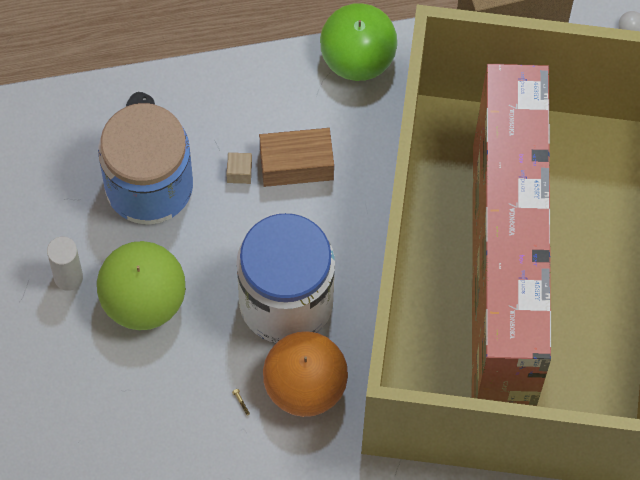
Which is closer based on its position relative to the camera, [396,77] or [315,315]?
[315,315]

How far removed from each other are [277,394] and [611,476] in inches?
12.28

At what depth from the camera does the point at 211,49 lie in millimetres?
3092

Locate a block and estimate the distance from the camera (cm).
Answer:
(296, 157), 225.6 cm

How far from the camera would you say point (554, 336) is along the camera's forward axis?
2226 millimetres

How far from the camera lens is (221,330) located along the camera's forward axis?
2.23 m

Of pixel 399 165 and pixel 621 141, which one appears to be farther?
pixel 621 141

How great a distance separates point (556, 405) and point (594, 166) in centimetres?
24.7

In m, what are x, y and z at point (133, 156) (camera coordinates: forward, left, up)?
(2.179, 0.172, 0.077)

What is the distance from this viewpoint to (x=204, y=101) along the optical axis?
2317mm

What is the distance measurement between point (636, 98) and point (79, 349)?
0.58 metres

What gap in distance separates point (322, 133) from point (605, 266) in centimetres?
29.8

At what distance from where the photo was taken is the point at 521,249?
2061mm

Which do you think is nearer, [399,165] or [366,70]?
[399,165]

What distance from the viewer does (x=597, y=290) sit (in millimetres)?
2244

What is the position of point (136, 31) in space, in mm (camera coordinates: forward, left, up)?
(3101, 240, 273)

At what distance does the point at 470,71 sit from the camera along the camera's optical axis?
225.7cm

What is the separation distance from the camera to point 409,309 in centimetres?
223.5

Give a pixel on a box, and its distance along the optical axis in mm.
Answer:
[511, 236], 2065 mm
